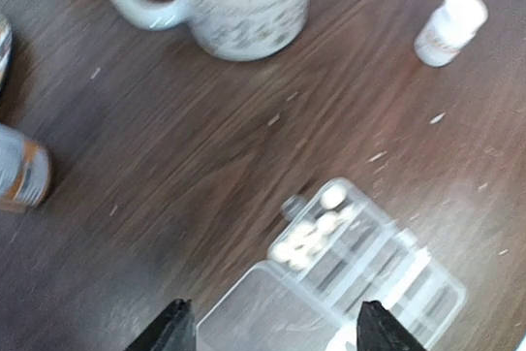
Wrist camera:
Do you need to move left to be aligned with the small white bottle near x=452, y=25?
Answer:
no
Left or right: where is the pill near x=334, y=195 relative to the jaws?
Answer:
right
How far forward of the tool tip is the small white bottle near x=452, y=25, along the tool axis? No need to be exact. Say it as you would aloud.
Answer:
fifteen centimetres
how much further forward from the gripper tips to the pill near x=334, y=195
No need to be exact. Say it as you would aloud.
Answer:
twelve centimetres
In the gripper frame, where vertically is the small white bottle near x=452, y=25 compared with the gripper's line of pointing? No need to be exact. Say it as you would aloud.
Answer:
up by nine centimetres
